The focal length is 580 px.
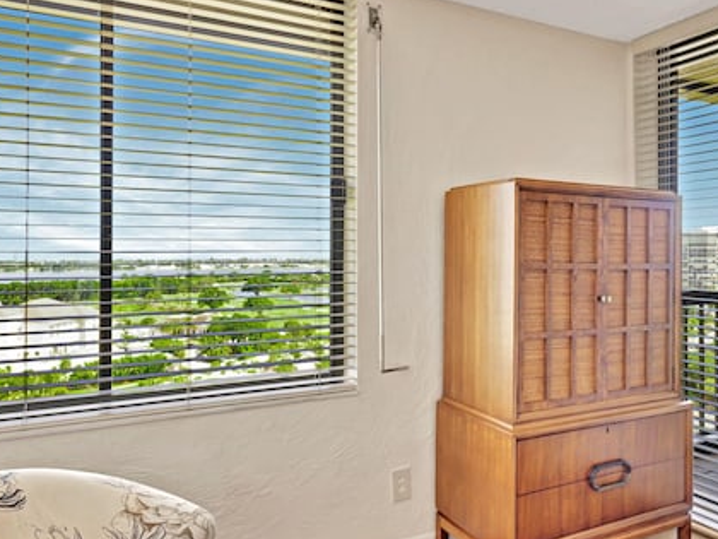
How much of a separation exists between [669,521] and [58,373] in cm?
227

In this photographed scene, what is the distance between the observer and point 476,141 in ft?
8.17

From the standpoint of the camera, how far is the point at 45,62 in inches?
70.4

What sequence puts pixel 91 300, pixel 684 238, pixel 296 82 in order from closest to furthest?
pixel 91 300
pixel 296 82
pixel 684 238

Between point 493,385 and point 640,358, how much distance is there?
62 centimetres

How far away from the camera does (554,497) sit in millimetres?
2038

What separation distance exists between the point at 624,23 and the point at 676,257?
3.64 ft

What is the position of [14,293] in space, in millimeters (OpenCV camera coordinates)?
(-1038, 72, 1761)

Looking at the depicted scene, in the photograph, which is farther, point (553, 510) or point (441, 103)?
point (441, 103)

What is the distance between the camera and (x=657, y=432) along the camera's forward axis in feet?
7.37

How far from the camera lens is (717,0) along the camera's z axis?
2.42 metres

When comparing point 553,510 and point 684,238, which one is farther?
point 684,238

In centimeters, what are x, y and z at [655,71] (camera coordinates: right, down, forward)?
(143, -96, 281)

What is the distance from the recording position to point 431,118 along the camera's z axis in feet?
7.83

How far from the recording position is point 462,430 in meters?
2.23

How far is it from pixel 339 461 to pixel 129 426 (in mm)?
775

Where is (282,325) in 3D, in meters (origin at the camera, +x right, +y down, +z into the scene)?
(-0.28, 0.21, 2.18)

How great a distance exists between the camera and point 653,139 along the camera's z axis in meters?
2.80

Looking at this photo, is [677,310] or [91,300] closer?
[91,300]

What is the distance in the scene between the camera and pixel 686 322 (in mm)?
2670

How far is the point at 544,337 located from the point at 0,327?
1746 mm

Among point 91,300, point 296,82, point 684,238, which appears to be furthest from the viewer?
point 684,238

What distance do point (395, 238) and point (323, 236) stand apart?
286 mm
